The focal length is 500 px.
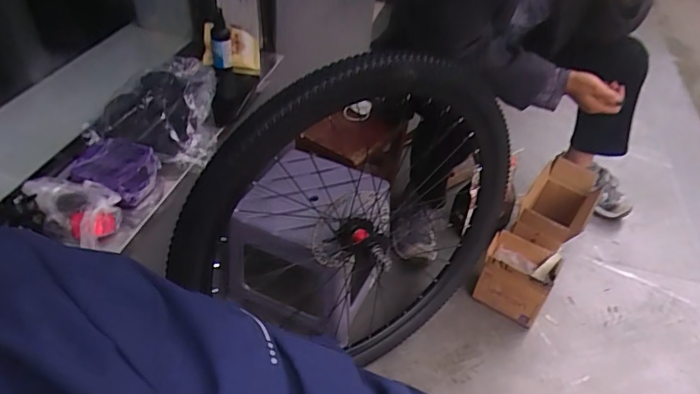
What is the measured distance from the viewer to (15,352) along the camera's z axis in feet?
0.645

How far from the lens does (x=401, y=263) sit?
1.199 meters

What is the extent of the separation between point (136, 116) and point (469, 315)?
77.2 centimetres

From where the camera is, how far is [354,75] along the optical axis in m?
0.617

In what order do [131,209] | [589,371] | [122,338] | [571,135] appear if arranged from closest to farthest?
1. [122,338]
2. [131,209]
3. [589,371]
4. [571,135]

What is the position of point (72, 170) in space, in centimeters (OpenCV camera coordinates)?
(-39.3, -3.7, 71.0)

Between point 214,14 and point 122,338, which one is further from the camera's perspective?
point 214,14

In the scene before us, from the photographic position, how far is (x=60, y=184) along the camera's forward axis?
0.691 metres

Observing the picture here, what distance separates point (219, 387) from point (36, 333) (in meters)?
0.116

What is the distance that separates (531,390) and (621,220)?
58.8 centimetres

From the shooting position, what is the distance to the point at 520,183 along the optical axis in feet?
4.126

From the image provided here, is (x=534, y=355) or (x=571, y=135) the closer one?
(x=534, y=355)

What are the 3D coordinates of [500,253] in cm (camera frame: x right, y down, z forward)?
(33.5, 12.5, 111.1)

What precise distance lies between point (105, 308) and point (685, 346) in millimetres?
1221

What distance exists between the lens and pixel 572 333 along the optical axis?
3.592 feet

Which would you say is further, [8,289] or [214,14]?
[214,14]

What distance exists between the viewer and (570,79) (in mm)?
870

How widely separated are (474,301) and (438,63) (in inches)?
25.60

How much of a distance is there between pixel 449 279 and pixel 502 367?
0.672ft

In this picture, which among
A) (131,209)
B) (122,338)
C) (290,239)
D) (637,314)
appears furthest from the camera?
(637,314)

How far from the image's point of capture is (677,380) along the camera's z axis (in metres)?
1.030

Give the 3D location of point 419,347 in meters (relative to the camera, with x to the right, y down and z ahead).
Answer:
(0.146, 0.316, 1.054)

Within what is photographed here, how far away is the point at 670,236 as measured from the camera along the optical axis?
1.327 meters
